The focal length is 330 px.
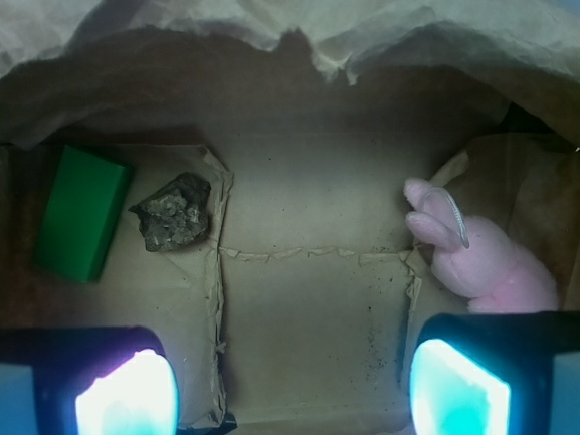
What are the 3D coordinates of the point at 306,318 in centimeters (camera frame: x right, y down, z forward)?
(0.9, 5.5, 18.0)

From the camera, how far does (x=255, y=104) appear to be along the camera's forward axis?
0.545 feet

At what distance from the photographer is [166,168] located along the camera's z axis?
0.173 metres

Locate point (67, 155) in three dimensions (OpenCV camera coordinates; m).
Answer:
(-0.111, -0.032, 0.159)

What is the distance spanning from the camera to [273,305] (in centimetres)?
17.8

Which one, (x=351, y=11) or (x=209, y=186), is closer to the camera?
(x=351, y=11)

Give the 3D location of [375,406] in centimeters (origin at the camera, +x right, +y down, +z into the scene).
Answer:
(4.9, 10.7, 18.1)

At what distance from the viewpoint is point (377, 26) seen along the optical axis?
0.196 feet

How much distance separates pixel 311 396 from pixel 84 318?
13.3 centimetres

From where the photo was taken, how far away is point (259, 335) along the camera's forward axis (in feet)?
0.583

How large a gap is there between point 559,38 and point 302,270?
0.143m

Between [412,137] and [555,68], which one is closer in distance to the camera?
[555,68]

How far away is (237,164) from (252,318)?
8.4 centimetres

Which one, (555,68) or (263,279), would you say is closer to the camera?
(555,68)

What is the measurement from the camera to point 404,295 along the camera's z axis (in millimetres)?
185

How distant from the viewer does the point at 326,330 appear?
0.181 m

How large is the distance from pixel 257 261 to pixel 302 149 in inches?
2.55

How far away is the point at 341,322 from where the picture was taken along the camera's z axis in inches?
7.14

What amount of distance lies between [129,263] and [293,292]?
90mm

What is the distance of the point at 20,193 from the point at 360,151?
0.187m

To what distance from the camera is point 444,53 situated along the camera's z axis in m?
0.067
